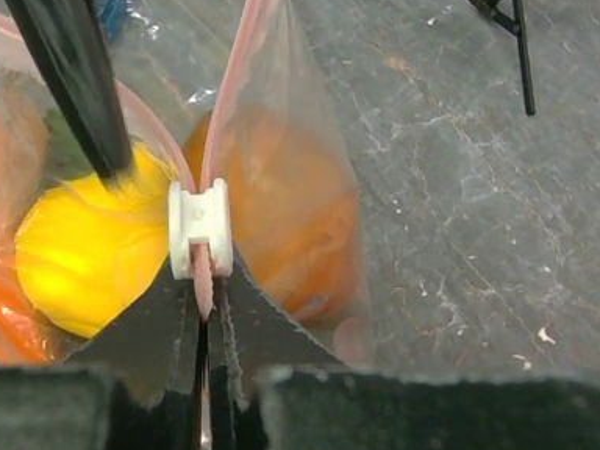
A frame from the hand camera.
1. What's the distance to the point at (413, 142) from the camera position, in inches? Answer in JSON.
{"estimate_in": 20.0}
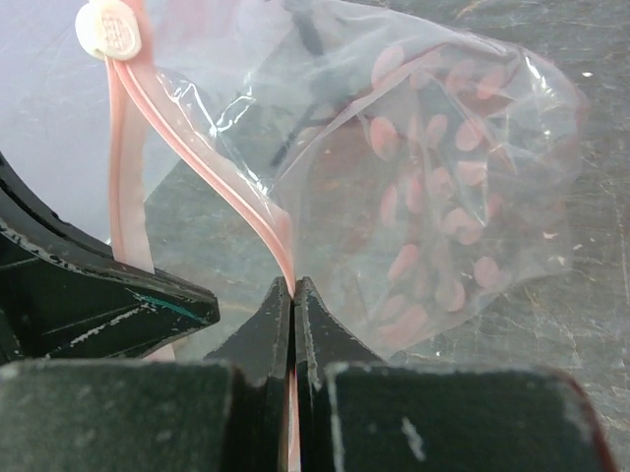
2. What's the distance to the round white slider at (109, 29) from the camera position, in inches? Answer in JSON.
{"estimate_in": 4.7}
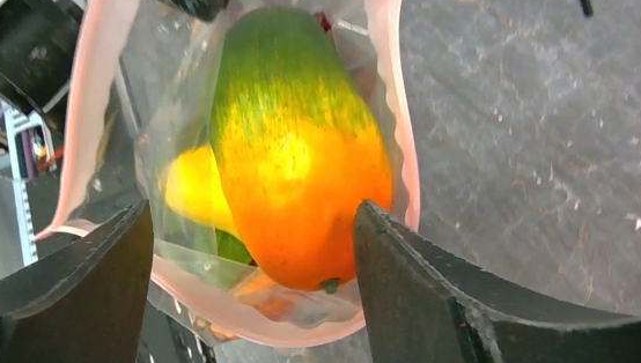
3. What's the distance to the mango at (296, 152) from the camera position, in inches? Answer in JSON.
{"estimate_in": 6.1}
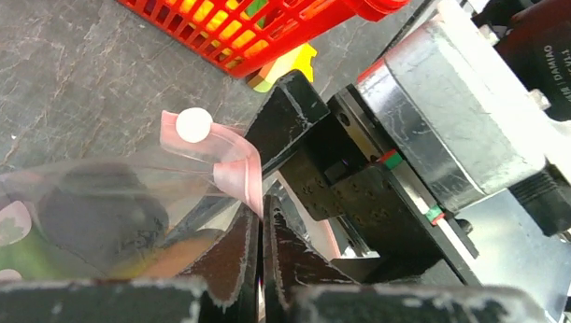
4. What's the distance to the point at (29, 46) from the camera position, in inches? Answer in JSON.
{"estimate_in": 14.3}
